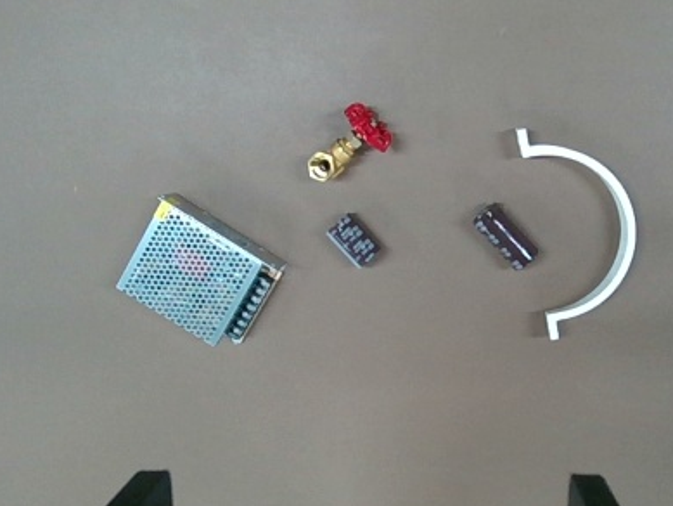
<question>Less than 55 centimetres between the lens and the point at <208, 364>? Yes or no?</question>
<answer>no</answer>
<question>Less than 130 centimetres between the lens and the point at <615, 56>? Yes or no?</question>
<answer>yes</answer>
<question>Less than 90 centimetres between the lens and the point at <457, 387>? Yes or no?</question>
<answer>yes</answer>
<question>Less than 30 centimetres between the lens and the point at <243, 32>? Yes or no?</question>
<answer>no</answer>
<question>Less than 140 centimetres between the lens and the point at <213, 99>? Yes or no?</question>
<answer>yes</answer>
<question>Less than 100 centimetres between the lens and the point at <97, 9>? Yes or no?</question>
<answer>yes</answer>
